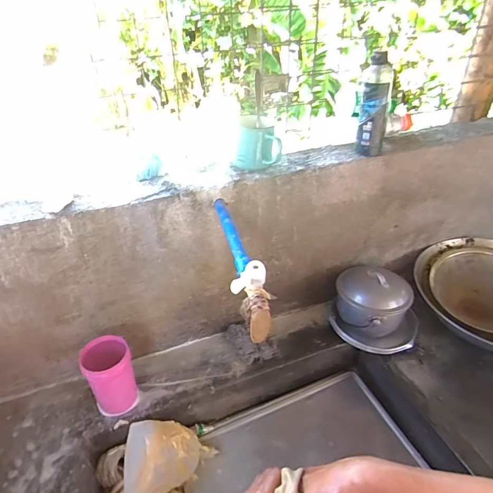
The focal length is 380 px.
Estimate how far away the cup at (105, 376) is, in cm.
75.4
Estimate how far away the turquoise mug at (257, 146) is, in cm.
75.4
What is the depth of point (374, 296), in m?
0.853
